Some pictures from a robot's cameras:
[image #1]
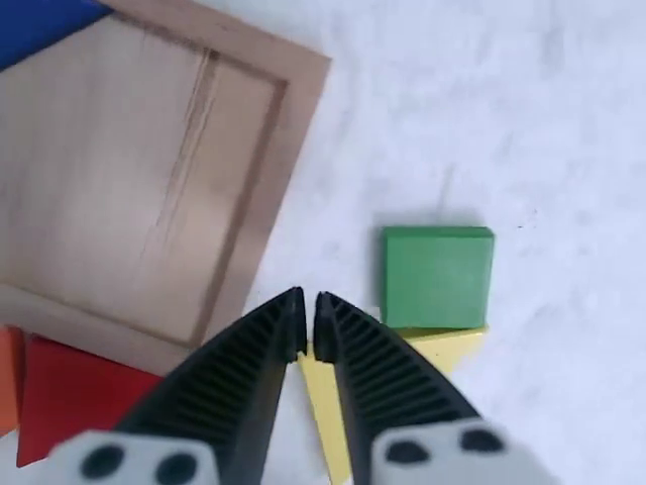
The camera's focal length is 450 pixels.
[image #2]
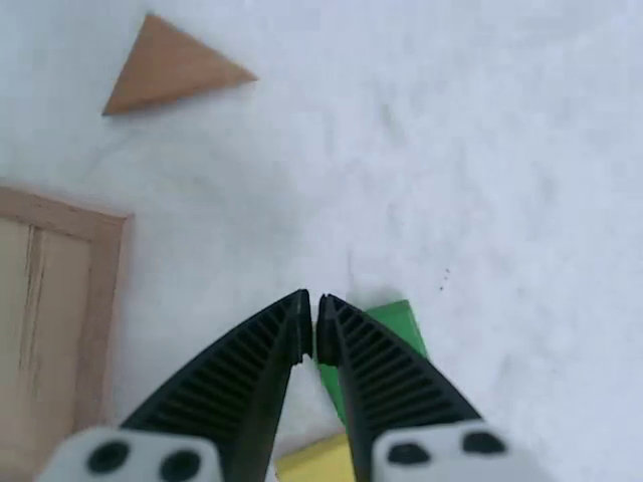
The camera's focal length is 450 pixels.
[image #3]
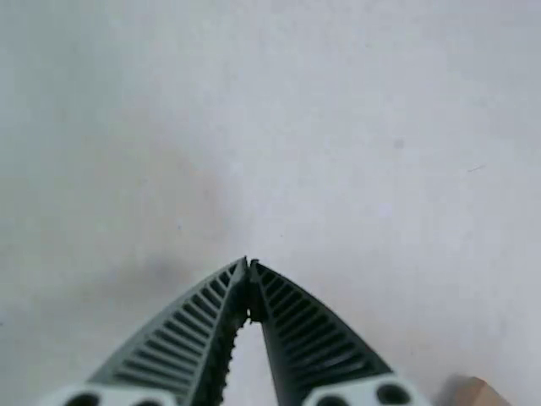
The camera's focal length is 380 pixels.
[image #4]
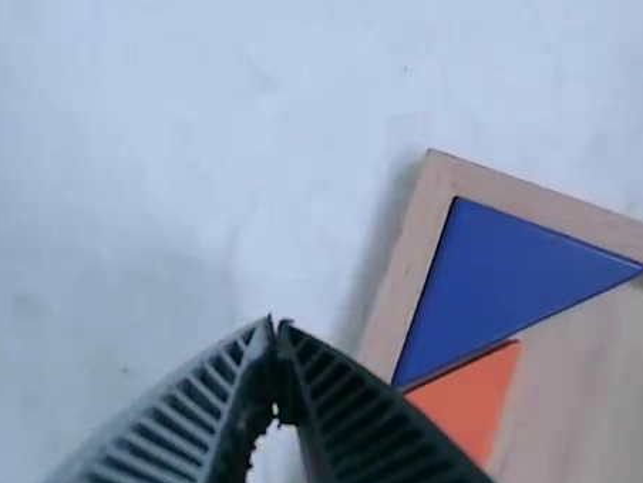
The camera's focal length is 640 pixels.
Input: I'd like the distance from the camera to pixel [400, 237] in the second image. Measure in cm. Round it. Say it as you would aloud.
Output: fifteen centimetres
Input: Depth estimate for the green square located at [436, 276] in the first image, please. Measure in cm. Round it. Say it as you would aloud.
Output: fifteen centimetres
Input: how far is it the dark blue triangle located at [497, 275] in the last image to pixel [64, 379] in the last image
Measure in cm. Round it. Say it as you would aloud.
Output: eleven centimetres
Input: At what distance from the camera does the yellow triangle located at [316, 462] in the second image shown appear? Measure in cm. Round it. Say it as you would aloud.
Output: sixteen centimetres
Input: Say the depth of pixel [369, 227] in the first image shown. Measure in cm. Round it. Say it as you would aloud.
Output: sixteen centimetres
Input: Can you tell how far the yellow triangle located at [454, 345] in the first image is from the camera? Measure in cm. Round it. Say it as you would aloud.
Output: sixteen centimetres
